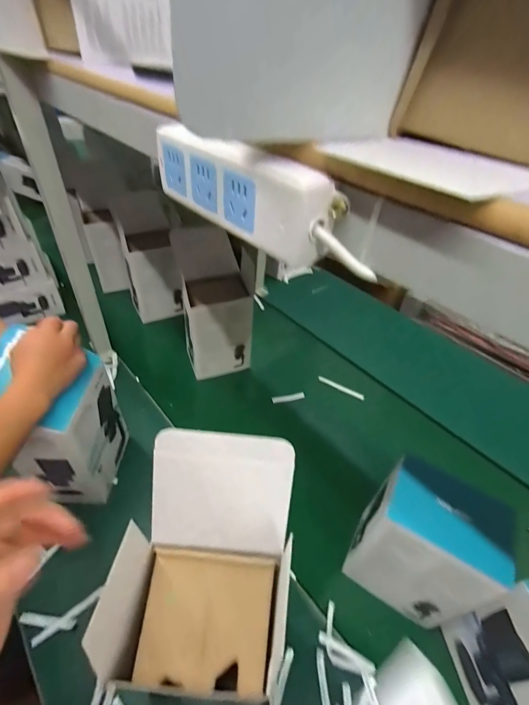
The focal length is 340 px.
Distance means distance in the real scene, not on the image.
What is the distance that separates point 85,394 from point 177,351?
1.801 ft

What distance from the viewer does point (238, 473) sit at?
1.157ft

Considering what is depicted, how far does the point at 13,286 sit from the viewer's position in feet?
2.946

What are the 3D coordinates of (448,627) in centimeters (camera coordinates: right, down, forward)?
(28.1, 41.8, 51.4)

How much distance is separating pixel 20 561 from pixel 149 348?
2.950ft

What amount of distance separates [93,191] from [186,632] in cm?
133.5

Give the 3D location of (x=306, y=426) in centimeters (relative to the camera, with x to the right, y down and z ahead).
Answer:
(10.4, 18.3, 84.1)

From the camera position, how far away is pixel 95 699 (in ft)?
1.454

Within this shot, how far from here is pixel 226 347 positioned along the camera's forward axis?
2.780 ft

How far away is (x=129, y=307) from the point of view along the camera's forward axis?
1086 mm

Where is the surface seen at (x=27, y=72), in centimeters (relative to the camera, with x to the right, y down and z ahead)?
(-33.2, -39.1, 47.3)

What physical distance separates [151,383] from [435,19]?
3.403 ft

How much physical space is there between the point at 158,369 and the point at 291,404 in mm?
463

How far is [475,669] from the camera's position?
461 mm

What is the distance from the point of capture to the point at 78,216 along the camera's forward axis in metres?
1.345

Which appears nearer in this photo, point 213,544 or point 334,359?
point 213,544

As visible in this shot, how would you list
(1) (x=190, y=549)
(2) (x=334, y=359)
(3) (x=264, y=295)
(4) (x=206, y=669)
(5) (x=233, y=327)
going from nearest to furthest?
(4) (x=206, y=669), (1) (x=190, y=549), (5) (x=233, y=327), (2) (x=334, y=359), (3) (x=264, y=295)

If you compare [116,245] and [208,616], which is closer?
[208,616]

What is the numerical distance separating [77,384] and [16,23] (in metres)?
0.666

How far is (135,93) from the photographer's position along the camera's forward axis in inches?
12.93

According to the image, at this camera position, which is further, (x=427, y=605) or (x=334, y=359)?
(x=334, y=359)

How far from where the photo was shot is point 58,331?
1.609 feet

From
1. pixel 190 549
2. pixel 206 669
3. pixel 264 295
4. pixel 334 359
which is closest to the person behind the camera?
pixel 206 669
